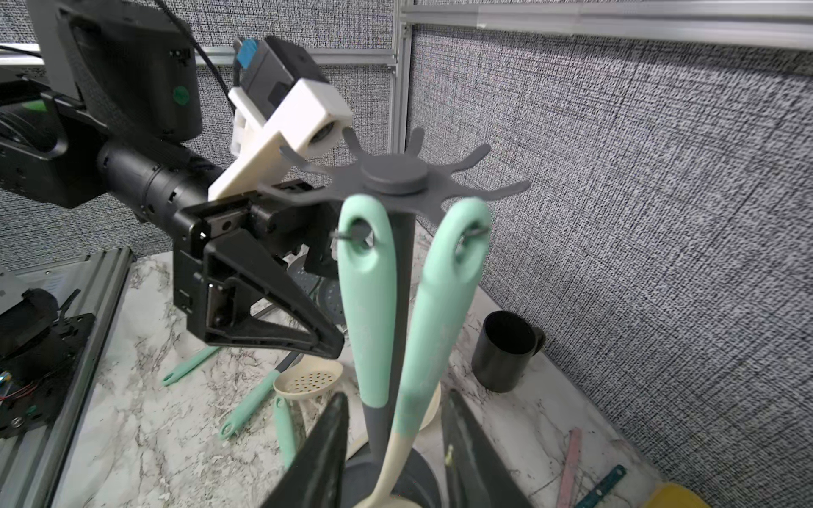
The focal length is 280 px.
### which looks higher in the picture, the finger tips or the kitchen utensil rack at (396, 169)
the kitchen utensil rack at (396, 169)

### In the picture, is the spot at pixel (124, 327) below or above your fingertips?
above

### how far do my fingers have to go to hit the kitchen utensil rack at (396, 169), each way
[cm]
0.1 cm to the left, 6.3 cm up, 5.1 cm forward

